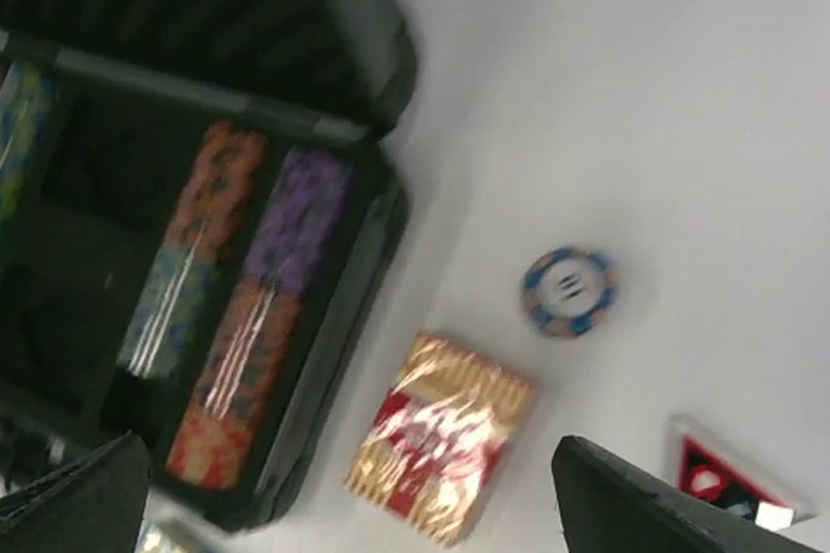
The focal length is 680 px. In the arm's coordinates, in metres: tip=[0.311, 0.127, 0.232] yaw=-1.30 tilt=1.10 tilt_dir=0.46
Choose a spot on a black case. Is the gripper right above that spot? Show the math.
Black case: at (277, 35)
Spot straight below the gripper: (489, 475)
Offset right in the image: about -0.080 m
Offset up in the image: about 0.200 m
Image right, in the arm's axes = (cos(yaw), sin(yaw)) = (cos(-1.30), sin(-1.30)) = (0.267, -0.964)
Image up, in the arm's axes = (-sin(yaw), cos(yaw)) = (0.964, 0.267)
Move = offset right * image right + offset up * image up = -0.080 * (0.267, -0.964) + 0.200 * (0.964, 0.267) = (0.171, 0.131) m
Goal = tip + move = (0.311, 0.127) + (0.171, 0.131) = (0.482, 0.258) m
Length of the move = sqrt(0.171^2 + 0.131^2) = 0.215 m
Lined up (within 0.02 m)? 0.215 >= 0.02, so no
